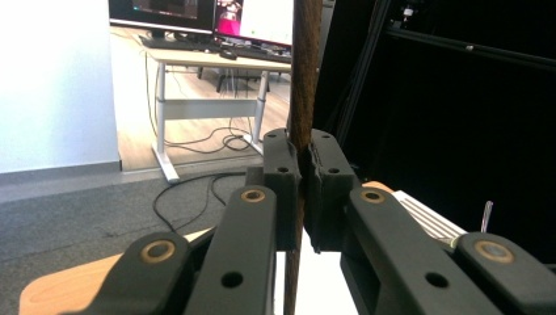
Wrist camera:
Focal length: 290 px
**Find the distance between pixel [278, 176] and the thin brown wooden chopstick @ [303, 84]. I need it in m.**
0.03 meters.

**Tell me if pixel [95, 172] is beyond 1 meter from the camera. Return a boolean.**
True

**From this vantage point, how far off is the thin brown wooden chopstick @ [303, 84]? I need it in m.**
0.09 meters.

